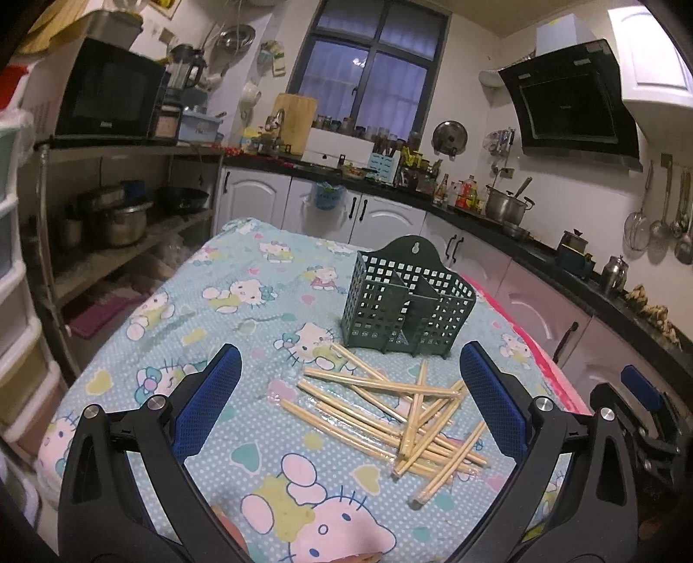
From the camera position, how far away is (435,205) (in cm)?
163.7

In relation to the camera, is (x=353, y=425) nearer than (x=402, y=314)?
Yes

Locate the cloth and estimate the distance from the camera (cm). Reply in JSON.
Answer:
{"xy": [182, 329], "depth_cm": 29.2}

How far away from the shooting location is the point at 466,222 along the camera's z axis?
108.7cm

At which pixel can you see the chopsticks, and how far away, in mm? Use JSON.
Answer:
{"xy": [403, 416], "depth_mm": 265}

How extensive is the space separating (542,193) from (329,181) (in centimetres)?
126.2

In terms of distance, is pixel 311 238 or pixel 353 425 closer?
pixel 353 425

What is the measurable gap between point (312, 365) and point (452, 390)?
180 millimetres

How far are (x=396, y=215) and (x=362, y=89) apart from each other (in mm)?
1188

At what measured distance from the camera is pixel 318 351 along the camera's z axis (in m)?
0.337

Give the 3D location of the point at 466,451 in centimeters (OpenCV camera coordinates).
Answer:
(12.7, 18.0, 22.0)

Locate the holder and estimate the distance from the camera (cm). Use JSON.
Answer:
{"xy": [405, 303], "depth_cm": 34.9}

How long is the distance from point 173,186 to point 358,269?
1.386 meters

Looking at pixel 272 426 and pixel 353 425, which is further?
pixel 353 425

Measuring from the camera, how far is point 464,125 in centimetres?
175.6

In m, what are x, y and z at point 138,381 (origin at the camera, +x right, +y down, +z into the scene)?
(-0.210, 0.103, 0.195)

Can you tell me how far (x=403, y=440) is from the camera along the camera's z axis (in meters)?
0.218

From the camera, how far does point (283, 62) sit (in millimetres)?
1476

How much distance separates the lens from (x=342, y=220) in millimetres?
1502

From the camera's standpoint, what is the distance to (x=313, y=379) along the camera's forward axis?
0.290m
